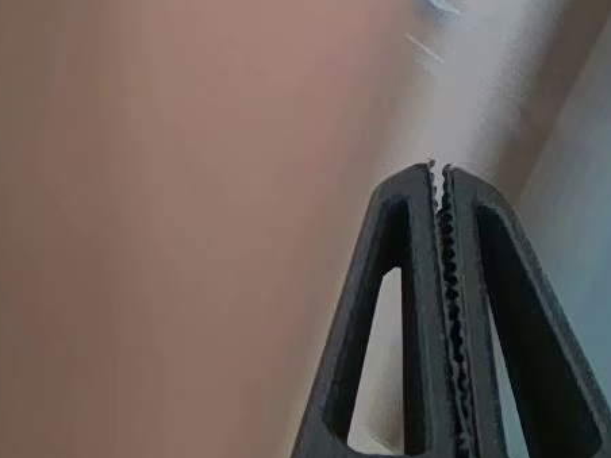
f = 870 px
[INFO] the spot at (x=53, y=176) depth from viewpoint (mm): 453
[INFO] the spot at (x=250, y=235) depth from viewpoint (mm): 362
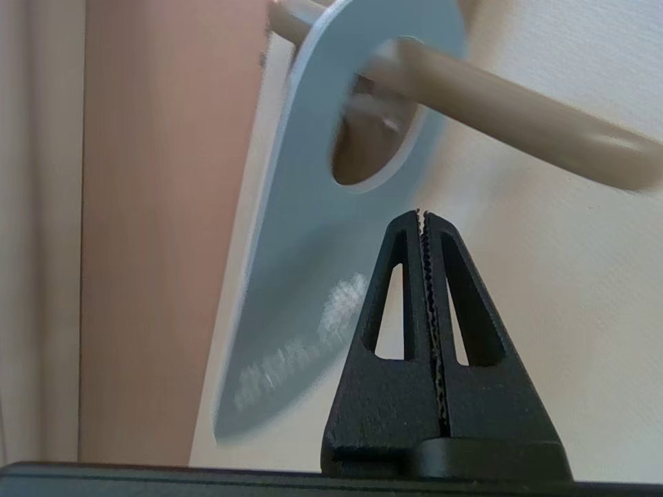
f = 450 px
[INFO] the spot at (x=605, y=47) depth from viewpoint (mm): 142
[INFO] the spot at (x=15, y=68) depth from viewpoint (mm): 421
